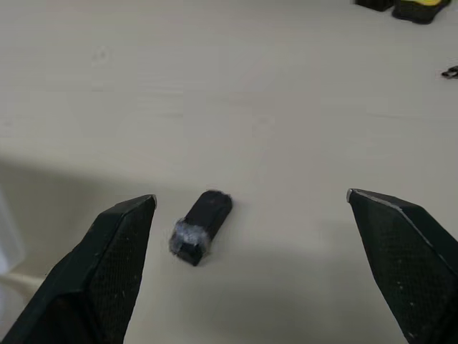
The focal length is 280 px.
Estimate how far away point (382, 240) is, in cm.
8.1
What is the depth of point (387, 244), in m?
0.078
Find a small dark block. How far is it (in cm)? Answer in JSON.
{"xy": [201, 226], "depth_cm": 14.4}
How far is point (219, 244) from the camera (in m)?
0.151
